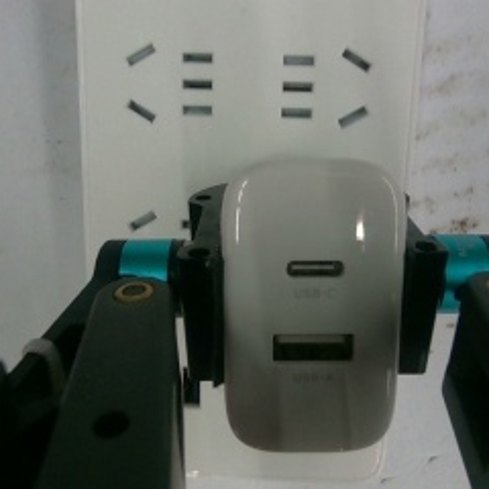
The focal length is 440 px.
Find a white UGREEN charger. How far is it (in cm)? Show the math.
Position in the image: (314, 210)
Edge pixels: (313, 161), (313, 451)
Apparent span = 451 - 161 = 290 px
Real span ≈ 5.6 cm
Distance = focal length × real span / apparent span = 440 × 5.6 / 290 = 8.5 cm
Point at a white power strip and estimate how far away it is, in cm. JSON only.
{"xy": [231, 84], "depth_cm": 11.2}
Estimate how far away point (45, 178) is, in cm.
14.7
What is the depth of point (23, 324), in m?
0.158
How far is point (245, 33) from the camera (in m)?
0.109
